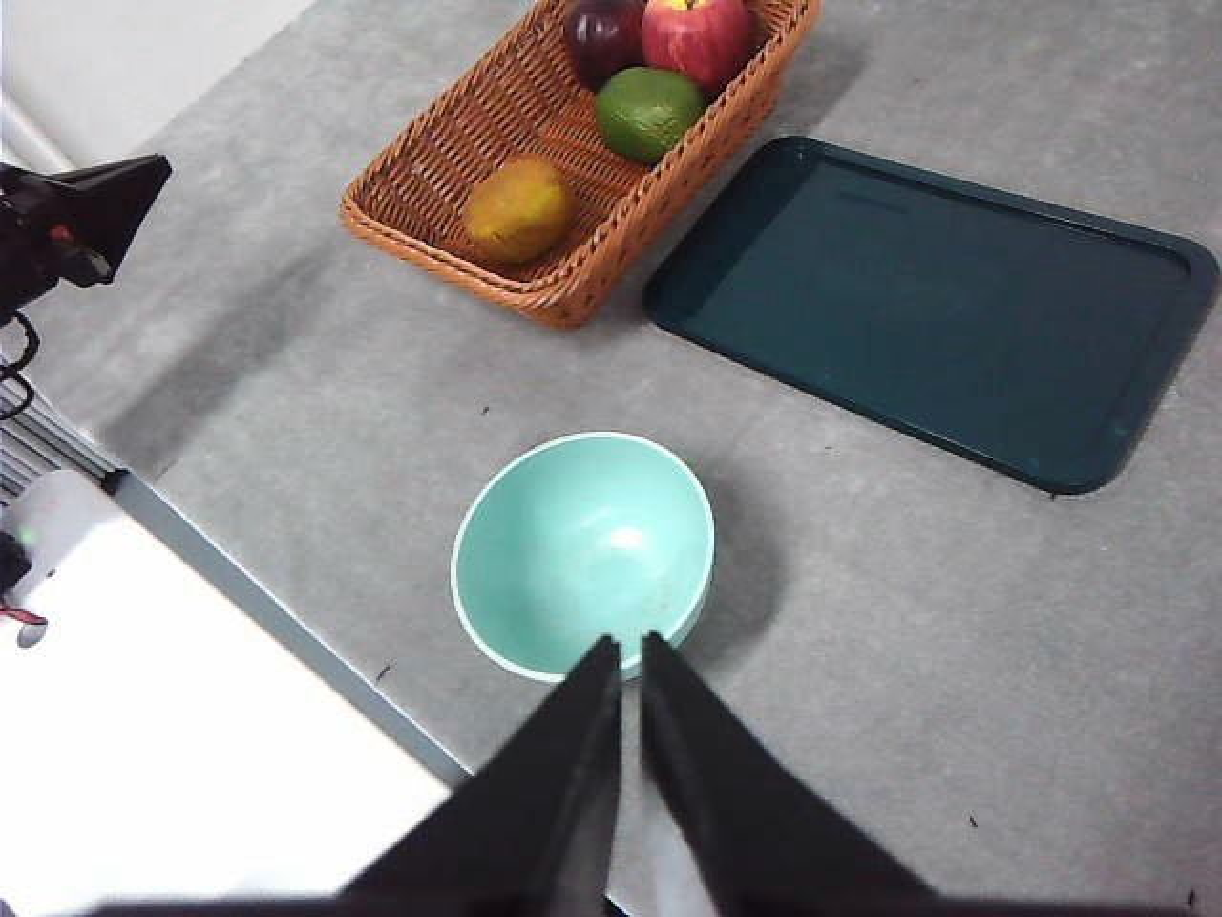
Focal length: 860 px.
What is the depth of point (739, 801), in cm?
7.8
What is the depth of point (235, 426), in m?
0.541
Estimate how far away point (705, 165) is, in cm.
52.9
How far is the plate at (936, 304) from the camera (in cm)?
47.5
